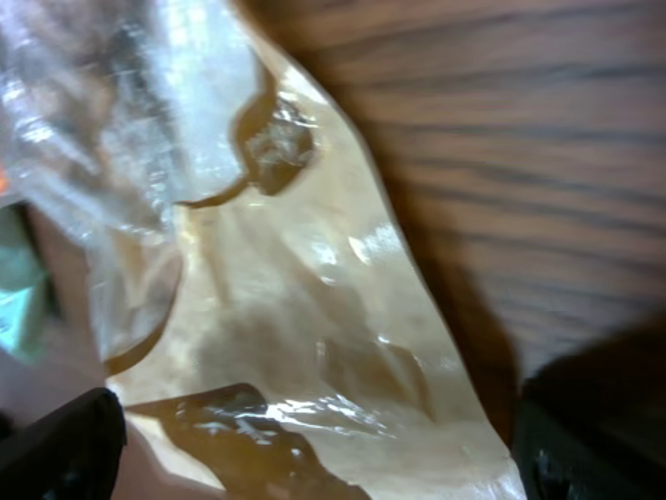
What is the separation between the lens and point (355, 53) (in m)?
0.090

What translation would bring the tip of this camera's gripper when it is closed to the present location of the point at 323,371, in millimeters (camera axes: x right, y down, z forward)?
(0, -3, 22)

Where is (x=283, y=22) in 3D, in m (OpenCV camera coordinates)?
(-0.011, -0.050, 0.098)

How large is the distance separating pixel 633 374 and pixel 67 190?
18.0 centimetres

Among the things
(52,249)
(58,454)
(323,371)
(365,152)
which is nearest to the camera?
(58,454)

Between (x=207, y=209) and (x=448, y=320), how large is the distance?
71 mm

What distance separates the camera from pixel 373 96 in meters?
0.091

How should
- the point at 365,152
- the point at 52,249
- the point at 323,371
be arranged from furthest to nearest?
1. the point at 52,249
2. the point at 323,371
3. the point at 365,152

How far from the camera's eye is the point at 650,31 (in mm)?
63

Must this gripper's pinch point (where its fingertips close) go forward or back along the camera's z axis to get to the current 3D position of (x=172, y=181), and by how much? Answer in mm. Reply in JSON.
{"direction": "forward", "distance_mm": 37}

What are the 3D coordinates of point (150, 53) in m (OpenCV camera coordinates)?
(-0.050, -0.054, 0.121)

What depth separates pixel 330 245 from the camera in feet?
0.345

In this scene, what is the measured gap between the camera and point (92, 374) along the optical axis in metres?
0.267

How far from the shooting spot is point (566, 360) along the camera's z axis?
8.7cm

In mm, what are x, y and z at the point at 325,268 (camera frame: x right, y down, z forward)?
(-2, 4, 107)

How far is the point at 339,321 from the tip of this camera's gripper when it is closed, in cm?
2.3

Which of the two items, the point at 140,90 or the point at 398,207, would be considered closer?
the point at 398,207

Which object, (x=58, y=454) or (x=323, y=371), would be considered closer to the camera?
(x=58, y=454)

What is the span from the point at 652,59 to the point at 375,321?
0.069 metres

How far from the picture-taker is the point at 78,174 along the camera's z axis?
0.525 ft

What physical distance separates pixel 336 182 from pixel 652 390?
7.1 centimetres

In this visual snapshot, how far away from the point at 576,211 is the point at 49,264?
25.9 centimetres

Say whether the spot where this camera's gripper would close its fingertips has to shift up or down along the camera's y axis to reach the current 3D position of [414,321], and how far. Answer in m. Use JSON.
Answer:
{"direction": "up", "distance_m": 0.019}

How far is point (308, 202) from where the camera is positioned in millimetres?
106

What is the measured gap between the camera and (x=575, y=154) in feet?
0.241

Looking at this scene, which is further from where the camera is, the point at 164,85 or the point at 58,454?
the point at 164,85
